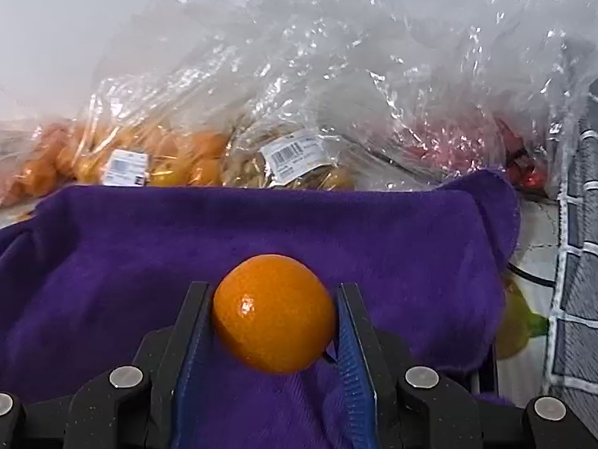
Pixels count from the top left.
Q: is the glossy orange fruit at (274, 314) over 4.5 centimetres wide
Yes or no?
A: No.
Q: Based on this photo, what's the distance between the glossy orange fruit at (274, 314) and the purple towel at (103, 266) in cm? Tell me briefly.
A: My estimate is 24.5 centimetres.
Q: Can you tell me which is farther away, the glossy orange fruit at (274, 314) or the purple towel at (103, 266)? Tell me briefly.
A: The purple towel is further away.
